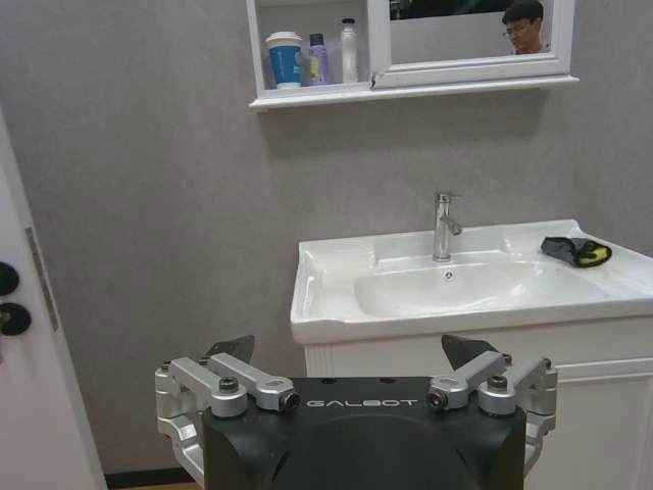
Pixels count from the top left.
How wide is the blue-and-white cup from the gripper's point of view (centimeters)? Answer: 7.1
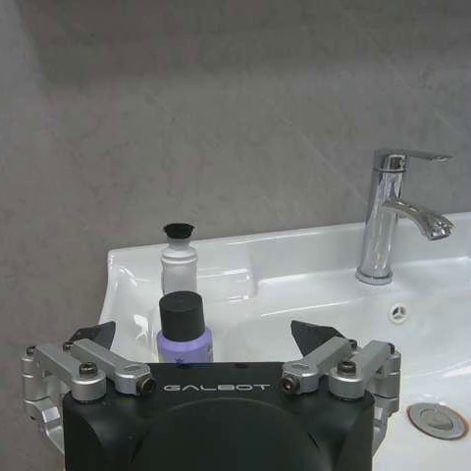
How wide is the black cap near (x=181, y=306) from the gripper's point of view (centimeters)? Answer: 3.2
